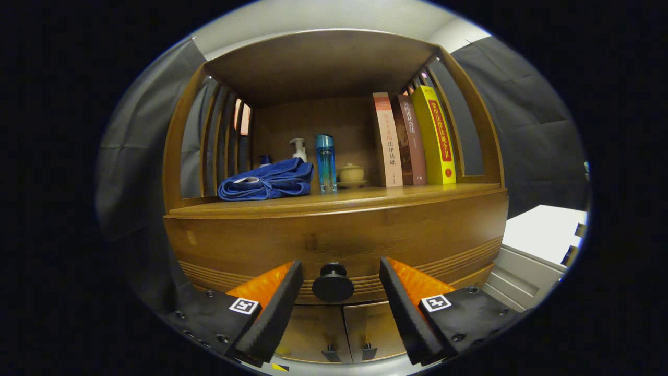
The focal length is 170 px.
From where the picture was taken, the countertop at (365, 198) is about 19.7 cm away.
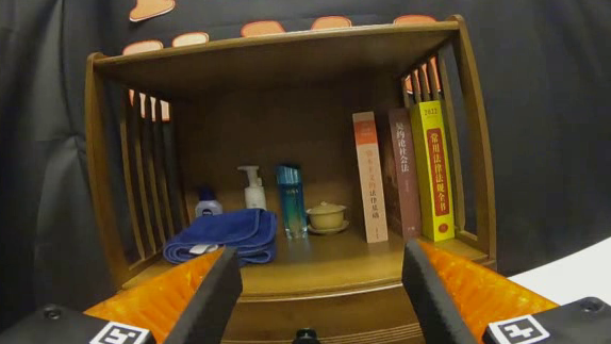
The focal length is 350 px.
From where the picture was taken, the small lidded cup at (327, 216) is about 76.3 cm away.
